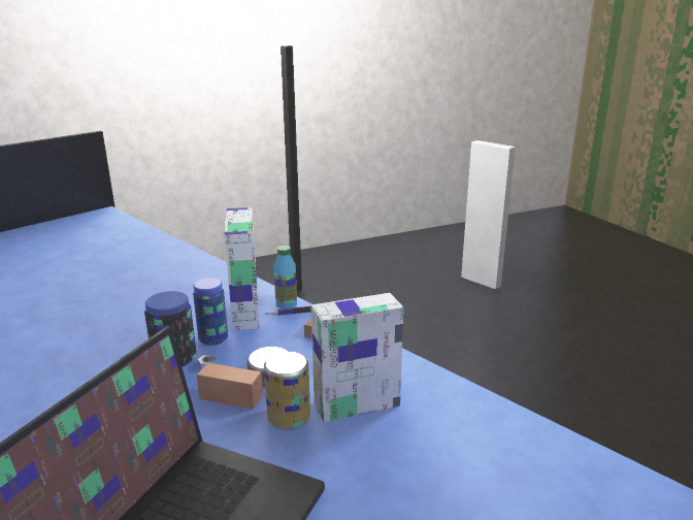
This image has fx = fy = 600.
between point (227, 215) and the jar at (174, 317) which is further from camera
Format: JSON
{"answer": "point (227, 215)"}

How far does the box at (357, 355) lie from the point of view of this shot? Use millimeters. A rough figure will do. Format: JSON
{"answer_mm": 988}

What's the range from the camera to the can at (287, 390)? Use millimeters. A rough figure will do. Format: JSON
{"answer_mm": 965}

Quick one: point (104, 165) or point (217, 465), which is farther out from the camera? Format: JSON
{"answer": "point (104, 165)"}

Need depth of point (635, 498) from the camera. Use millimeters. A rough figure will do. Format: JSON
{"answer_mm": 863}

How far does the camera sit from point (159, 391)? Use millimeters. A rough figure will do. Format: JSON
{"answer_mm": 869}

